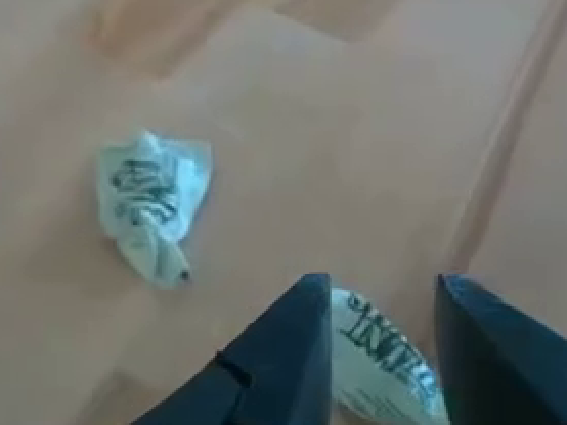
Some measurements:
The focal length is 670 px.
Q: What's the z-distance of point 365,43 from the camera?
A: About 21.8 centimetres
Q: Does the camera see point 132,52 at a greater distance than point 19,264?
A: Yes
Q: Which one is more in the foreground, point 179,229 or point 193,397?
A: Point 193,397
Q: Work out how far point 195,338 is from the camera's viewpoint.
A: About 15.4 centimetres
